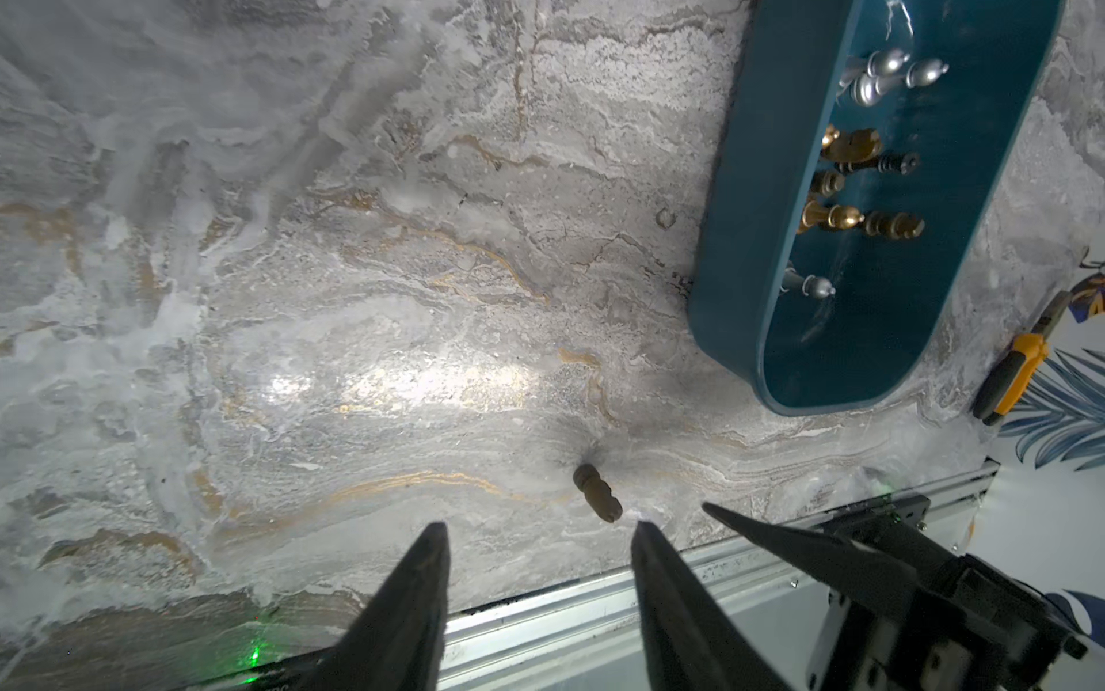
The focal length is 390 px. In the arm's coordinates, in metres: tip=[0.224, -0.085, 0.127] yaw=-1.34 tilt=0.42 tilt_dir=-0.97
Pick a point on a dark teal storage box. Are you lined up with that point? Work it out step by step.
Dark teal storage box: at (823, 356)
Spot straight below the gripper: (456, 361)
Error right in the picture ≈ 0.257 m
Error up in the picture ≈ -0.030 m
Picture right, in the arm's axes = (cos(yaw), sin(yaw)) = (cos(-1.34), sin(-1.34)) = (0.229, -0.973)
Picture up, in the arm's axes = (-sin(yaw), cos(yaw)) = (0.973, 0.229)
Move = error right × picture right + error up × picture up = 0.257 × (0.229, -0.973) + (-0.030) × (0.973, 0.229) = (0.030, -0.257) m
Goal = tip + move = (0.224, -0.085) + (0.030, -0.257) = (0.254, -0.342) m
Distance to move = √(0.030² + (-0.257)²) = 0.259 m
Lined up (within 0.02 m)? 0.259 ≥ 0.02, so no
